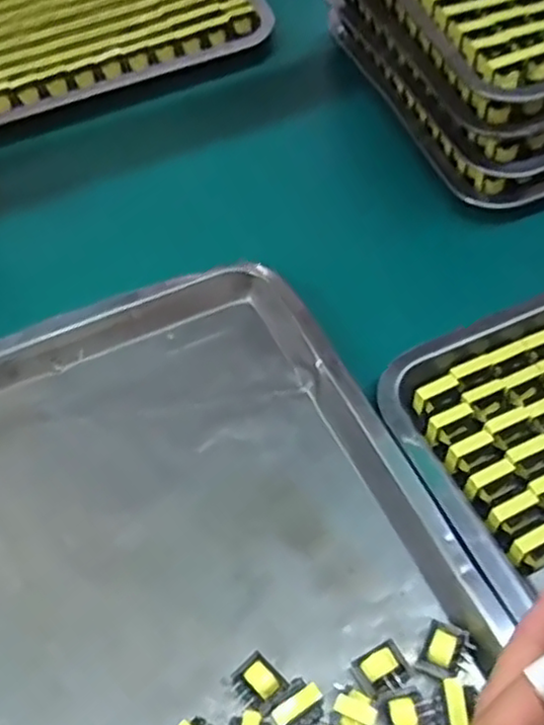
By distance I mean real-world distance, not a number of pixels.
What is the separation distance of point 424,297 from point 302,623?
2.213ft

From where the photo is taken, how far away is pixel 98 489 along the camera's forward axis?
15.63 inches

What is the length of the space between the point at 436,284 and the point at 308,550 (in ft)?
2.078

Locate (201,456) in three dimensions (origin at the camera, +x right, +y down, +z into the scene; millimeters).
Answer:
(-42, 57, 403)

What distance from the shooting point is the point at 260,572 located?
36.4 centimetres

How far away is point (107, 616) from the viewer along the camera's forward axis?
35.5 cm

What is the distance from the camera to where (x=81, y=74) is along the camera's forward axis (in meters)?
0.629

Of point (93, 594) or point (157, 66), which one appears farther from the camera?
point (157, 66)

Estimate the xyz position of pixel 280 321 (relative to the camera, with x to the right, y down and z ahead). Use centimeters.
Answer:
(0.5, -2.5, 46.2)

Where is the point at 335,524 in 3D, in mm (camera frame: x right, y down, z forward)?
(35, 91, 375)

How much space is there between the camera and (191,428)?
0.414 m

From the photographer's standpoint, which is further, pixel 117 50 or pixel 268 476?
pixel 117 50

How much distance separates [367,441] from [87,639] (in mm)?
185

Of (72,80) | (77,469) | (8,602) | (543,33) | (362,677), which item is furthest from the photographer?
(72,80)

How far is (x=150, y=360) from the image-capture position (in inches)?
17.55

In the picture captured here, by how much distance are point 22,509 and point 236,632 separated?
14.4 centimetres

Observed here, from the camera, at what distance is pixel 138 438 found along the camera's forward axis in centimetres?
41.5

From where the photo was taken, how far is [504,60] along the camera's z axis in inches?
18.16

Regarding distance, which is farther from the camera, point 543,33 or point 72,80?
point 72,80

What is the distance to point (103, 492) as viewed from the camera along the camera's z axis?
1.298 feet

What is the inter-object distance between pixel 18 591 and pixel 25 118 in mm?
438

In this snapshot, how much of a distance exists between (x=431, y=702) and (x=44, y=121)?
57.3 centimetres

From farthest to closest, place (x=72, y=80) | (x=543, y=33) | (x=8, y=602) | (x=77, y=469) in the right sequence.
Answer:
(x=72, y=80), (x=543, y=33), (x=77, y=469), (x=8, y=602)
